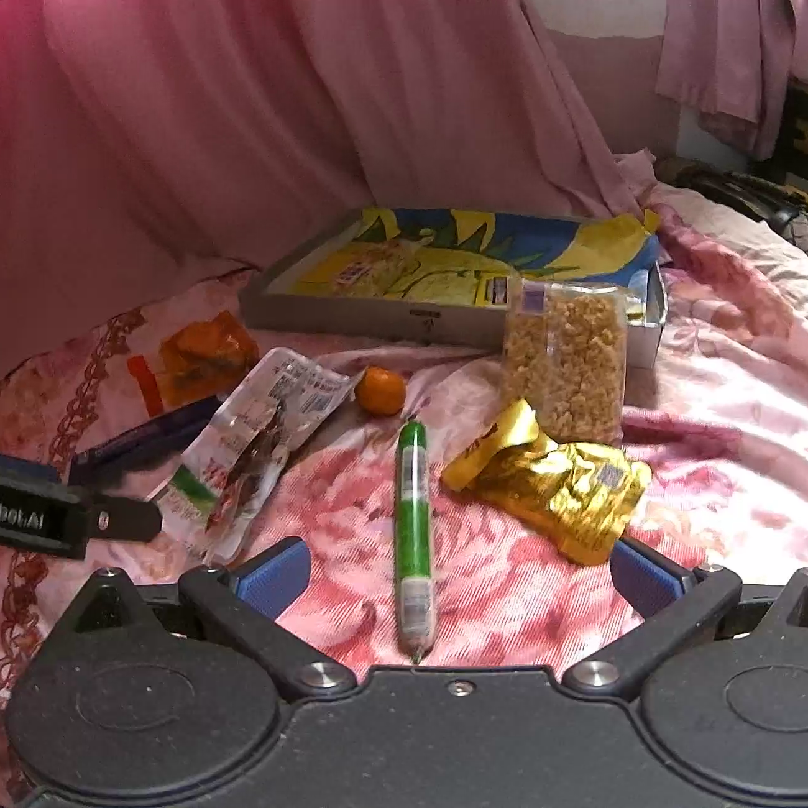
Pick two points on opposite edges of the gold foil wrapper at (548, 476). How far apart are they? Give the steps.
True size ≈ 9.3 cm
Endpoints: (480, 437), (627, 523)
Apparent size = √((627 - 480)² + (523 - 437)²) = 170 px
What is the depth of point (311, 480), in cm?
25.5
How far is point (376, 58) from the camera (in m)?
0.411
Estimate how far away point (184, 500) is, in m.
0.248
